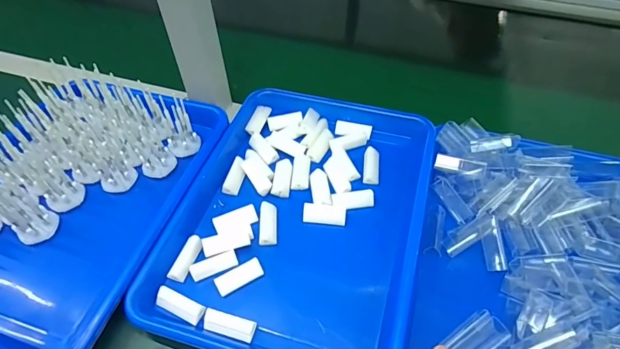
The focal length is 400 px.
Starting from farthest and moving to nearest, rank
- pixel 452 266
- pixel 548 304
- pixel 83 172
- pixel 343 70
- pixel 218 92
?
pixel 343 70 → pixel 218 92 → pixel 83 172 → pixel 452 266 → pixel 548 304

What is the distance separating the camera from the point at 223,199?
454 mm

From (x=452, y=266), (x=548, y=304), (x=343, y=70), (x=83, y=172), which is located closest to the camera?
(x=548, y=304)

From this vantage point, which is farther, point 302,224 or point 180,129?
point 180,129

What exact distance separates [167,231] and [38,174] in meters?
0.17

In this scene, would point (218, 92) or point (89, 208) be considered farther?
point (218, 92)

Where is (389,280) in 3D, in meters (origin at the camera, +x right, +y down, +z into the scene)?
(0.078, 0.105, 0.391)

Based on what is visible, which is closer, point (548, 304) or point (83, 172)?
point (548, 304)

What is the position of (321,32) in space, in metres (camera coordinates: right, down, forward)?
(0.038, -0.474, 1.324)

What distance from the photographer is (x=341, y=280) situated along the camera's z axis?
0.39 meters

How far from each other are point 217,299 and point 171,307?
0.04 metres

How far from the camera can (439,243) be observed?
41.0 cm

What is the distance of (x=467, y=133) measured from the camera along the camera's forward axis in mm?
471

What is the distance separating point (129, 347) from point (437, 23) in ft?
4.96

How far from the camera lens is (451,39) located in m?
1.49

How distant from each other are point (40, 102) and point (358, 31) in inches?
40.98

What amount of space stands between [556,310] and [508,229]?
0.09 meters

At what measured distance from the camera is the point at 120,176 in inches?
17.65

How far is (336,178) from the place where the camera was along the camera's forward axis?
18.17 inches

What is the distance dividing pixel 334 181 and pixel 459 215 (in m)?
0.14

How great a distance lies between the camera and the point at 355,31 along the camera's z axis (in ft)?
4.28

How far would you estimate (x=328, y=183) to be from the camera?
45.7 centimetres

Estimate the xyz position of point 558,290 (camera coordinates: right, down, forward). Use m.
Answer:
(0.234, 0.109, 0.373)
